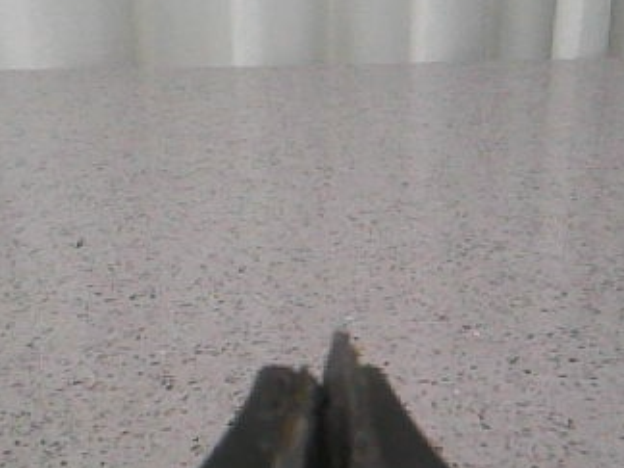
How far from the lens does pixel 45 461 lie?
10.17 inches

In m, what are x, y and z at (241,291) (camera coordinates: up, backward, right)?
(-0.021, -0.350, -0.026)

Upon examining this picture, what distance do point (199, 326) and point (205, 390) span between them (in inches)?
1.60

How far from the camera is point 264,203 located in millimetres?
435

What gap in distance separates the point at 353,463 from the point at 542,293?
26.2 centimetres

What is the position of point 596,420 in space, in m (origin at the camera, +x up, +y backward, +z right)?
(-0.054, -0.272, 0.082)

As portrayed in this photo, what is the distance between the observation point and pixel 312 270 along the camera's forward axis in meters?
0.367

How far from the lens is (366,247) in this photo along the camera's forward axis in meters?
0.387

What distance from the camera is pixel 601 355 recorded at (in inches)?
11.97

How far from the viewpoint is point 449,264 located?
37.0 cm

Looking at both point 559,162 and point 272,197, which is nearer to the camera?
point 272,197

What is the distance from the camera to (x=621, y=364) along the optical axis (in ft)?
0.981

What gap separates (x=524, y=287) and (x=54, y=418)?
0.569ft

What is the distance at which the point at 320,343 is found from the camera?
0.313 metres

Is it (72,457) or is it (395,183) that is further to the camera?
(395,183)

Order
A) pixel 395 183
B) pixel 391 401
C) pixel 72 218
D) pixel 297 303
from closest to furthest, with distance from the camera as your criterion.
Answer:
pixel 391 401 → pixel 297 303 → pixel 72 218 → pixel 395 183

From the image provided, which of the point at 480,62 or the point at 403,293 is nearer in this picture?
the point at 403,293

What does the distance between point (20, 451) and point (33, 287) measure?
0.104 meters

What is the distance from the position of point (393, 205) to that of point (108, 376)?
0.176m

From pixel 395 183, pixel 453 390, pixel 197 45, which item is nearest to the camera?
pixel 453 390

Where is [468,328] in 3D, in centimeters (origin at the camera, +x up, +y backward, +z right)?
(-3.2, -32.3, 5.4)

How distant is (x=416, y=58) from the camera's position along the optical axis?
0.702 metres

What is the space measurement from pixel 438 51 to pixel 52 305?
434mm
